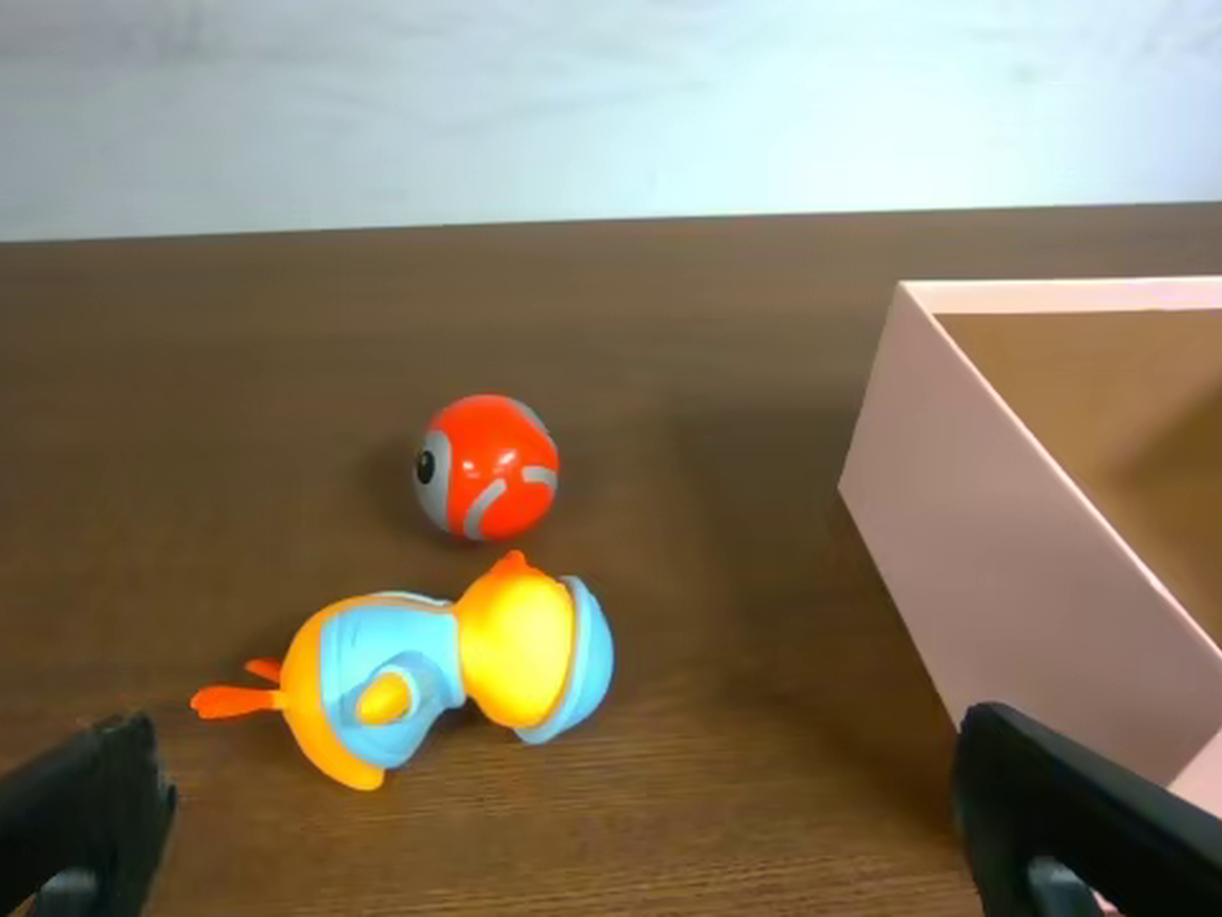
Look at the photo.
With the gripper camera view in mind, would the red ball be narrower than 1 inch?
Nope

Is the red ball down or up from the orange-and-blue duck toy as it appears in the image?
Up

